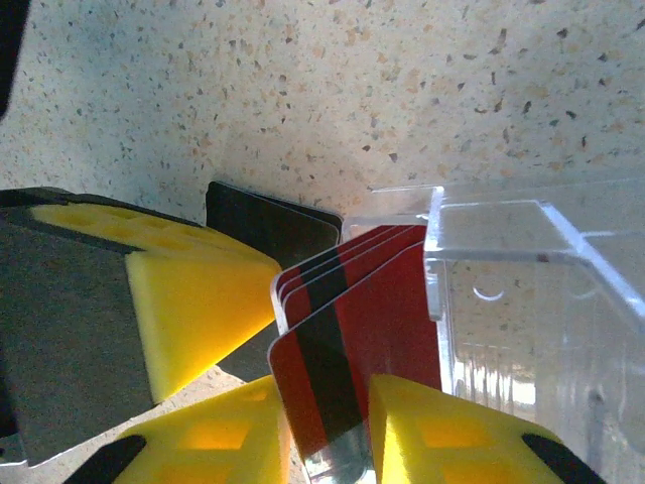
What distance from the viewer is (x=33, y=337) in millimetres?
84

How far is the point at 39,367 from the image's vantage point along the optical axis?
8.5cm

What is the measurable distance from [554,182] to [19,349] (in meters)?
0.129

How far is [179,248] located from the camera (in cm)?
10.0

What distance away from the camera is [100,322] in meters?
0.084

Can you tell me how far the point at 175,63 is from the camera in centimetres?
13.6

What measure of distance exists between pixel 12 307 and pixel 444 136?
4.29 inches

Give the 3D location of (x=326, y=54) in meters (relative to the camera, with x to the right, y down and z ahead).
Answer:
(0.001, -0.054, 0.111)

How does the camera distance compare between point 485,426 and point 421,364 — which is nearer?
point 485,426

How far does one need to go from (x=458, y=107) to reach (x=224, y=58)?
0.076 m

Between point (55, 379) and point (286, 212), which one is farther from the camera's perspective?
point (286, 212)

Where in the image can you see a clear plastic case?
(524, 262)

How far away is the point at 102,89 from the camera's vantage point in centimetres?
15.7

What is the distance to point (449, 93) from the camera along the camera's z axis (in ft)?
0.329

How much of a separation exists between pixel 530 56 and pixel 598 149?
0.087 ft

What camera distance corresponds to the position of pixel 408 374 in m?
0.098

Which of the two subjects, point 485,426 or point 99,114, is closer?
point 485,426

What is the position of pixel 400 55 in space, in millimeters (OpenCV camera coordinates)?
(20, -50, 103)
